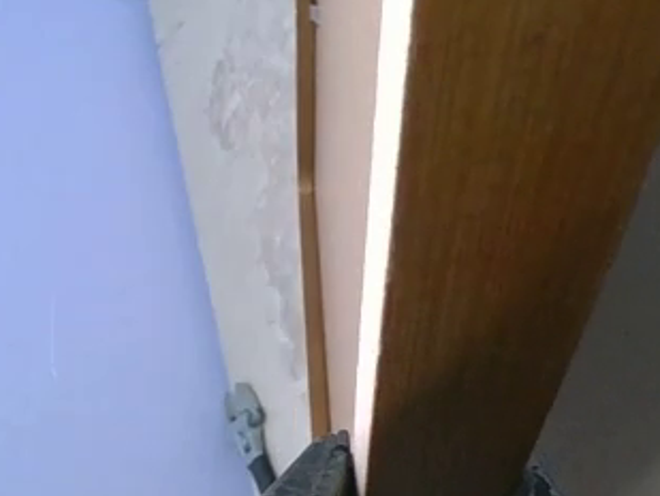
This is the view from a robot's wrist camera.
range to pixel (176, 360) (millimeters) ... 713
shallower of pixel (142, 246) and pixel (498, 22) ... pixel (498, 22)
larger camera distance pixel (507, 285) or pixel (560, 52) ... pixel (507, 285)
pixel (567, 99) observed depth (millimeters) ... 86
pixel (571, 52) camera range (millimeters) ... 82
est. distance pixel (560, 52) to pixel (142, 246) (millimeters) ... 694
